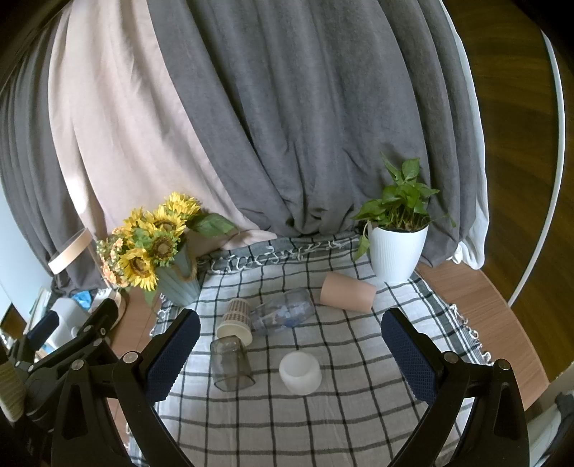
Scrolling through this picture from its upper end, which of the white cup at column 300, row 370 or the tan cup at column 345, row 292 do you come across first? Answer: the tan cup
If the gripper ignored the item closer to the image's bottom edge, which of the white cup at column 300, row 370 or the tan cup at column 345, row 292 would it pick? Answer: the tan cup
